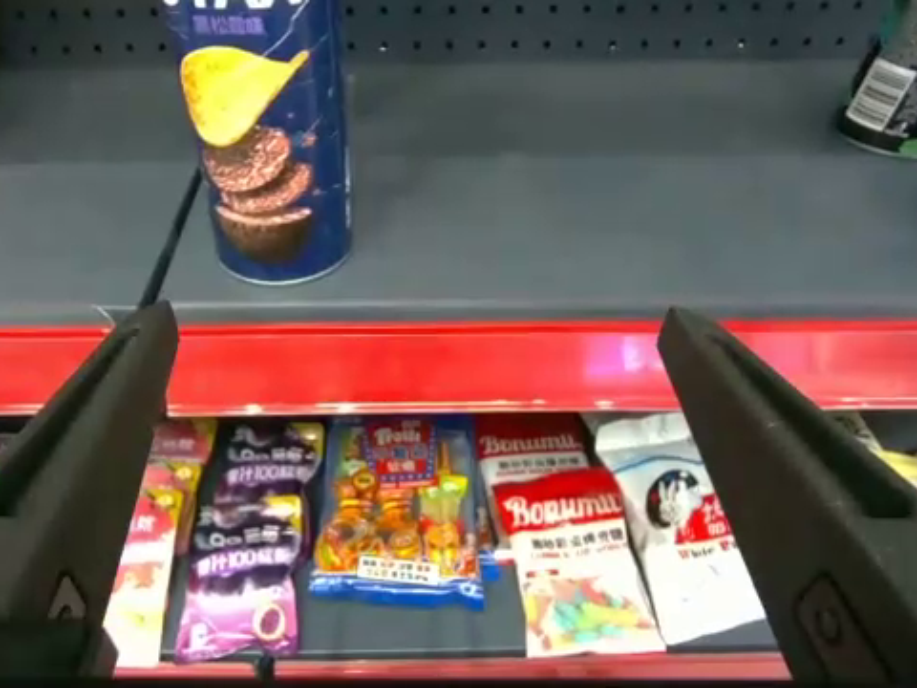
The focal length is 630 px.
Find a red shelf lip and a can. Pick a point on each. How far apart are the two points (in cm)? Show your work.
Red shelf lip: pixel (866, 364), depth ≈ 26.6 cm
Can: pixel (258, 56), depth ≈ 21.1 cm
Difference across the image ≈ 27.2 cm
Depth difference = 26.6 - 21.1 = 5.5 cm
Total distance = √(difference across the image² + depth difference²) = √(27.2² + 5.5²) = 27.8 cm
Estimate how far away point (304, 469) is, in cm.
66.2
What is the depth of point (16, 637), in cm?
6.3
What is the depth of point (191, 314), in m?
0.267
